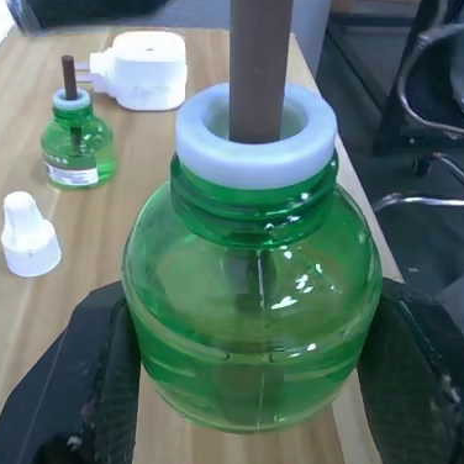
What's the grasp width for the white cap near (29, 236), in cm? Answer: 2.5 cm
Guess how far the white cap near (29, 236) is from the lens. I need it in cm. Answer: That's 23.0 cm.
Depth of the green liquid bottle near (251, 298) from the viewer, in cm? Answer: Looks like 6.9 cm.
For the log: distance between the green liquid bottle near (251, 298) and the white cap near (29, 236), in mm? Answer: Roughly 184 mm.
